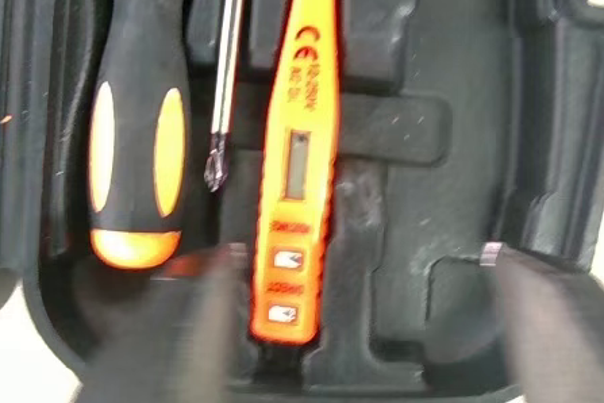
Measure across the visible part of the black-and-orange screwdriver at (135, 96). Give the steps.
Actual span ~ 2.1 cm
Opposite edges: (96, 93), (188, 100)
Span in the image = sqrt((188 - 96)**2 + (100 - 93)**2) = 92 px
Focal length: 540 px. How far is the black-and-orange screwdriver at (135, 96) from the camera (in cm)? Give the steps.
Depth = focal length * actual span / span in the image = 540 * 2.1 / 92 = 12.3 cm
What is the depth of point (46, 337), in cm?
12.4
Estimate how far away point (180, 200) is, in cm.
13.4
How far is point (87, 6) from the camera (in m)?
0.13
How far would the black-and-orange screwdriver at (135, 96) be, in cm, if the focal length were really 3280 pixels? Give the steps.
Depth = focal length * actual span / span in the image = 3280 * 2.1 / 92 = 74.9 cm
